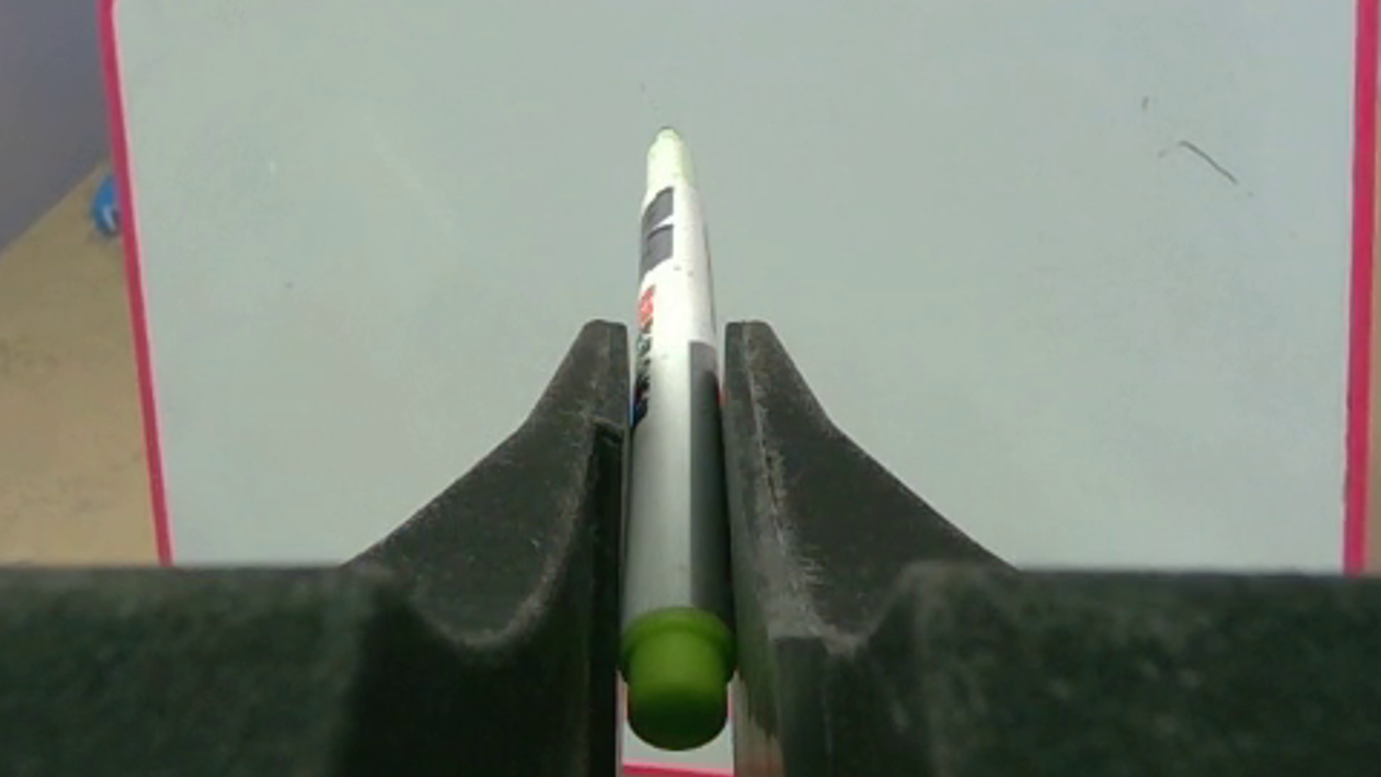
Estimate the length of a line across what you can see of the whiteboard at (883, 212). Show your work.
True size ≈ 40.6 cm
Opposite edges: (128, 212), (1370, 212)
Size in the image = 1370 - 128 = 1242 px
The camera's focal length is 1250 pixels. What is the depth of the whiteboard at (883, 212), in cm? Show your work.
Depth = focal length · true size / size in the image = 1250 · 40.6 / 1242 = 40.9 cm
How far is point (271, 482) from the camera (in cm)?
44.0
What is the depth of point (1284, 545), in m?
0.37
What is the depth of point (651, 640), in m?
0.10
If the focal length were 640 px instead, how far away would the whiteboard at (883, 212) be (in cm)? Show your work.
Depth = focal length · true size / size in the image = 640 · 40.6 / 1242 = 20.9 cm
